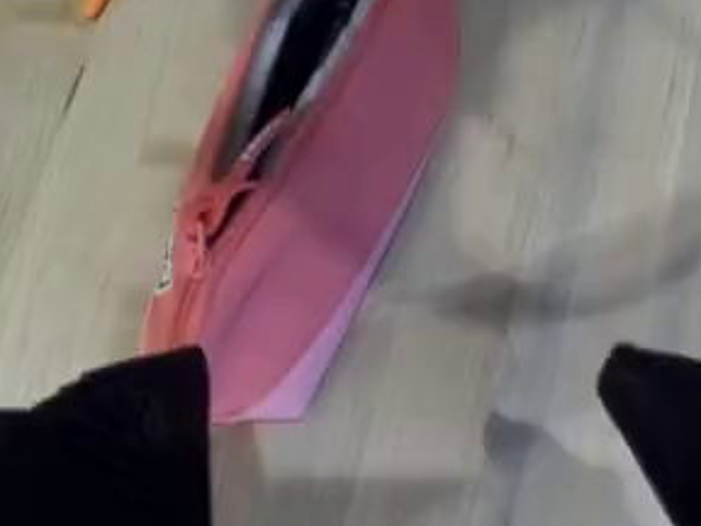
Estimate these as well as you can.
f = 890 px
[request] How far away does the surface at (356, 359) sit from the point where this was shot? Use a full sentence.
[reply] In camera coordinates, the surface at (356, 359) has a depth of 39 cm.
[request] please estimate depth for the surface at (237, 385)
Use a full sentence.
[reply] The range from the camera to the surface at (237, 385) is 33 cm.
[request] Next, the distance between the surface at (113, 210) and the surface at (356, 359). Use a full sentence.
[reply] Between the surface at (113, 210) and the surface at (356, 359), the distance is 13 cm.
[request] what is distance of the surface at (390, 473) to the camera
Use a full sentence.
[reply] The distance between the lens and the surface at (390, 473) is 38 cm.
